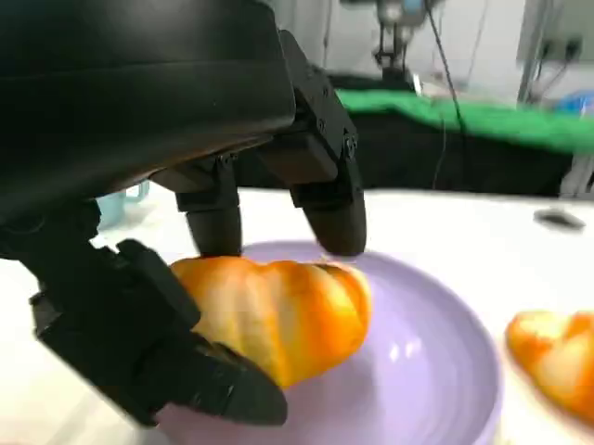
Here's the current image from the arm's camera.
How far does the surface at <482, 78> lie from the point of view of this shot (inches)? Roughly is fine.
It's roughly 76 in from the lens.

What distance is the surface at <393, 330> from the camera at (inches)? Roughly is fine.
Close to 9 in.

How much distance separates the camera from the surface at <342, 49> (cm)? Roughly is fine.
193 cm from the camera.

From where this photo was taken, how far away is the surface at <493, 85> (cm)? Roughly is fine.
The camera is 193 cm from the surface at <493, 85>.

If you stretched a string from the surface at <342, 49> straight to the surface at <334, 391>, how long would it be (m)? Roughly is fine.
The distance is about 2.03 m.

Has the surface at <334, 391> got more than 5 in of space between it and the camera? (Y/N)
Y

